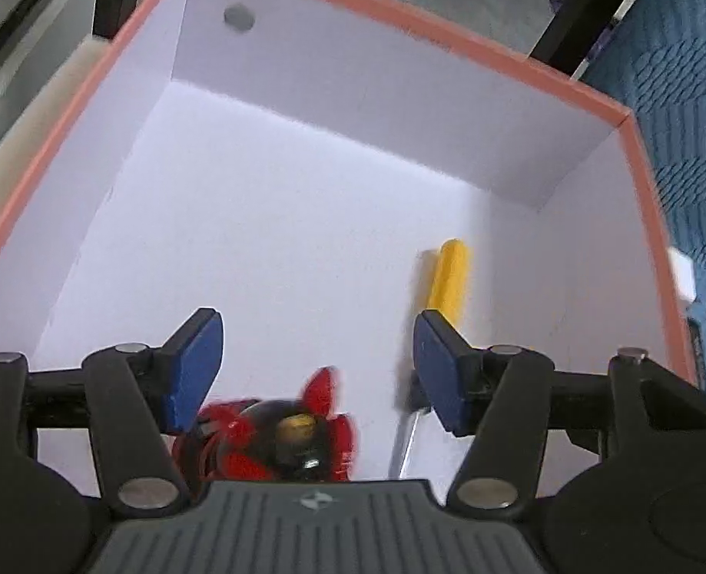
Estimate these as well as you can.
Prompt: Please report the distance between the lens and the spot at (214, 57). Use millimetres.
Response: Roughly 356 mm

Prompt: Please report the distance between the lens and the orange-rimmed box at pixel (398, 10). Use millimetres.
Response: Roughly 313 mm

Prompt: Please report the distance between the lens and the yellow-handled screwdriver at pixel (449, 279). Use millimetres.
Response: Roughly 361 mm

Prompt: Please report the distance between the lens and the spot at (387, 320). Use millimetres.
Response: Roughly 349 mm

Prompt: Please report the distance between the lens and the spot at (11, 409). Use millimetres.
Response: Roughly 77 mm

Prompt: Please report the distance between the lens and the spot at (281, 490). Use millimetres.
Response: Roughly 66 mm

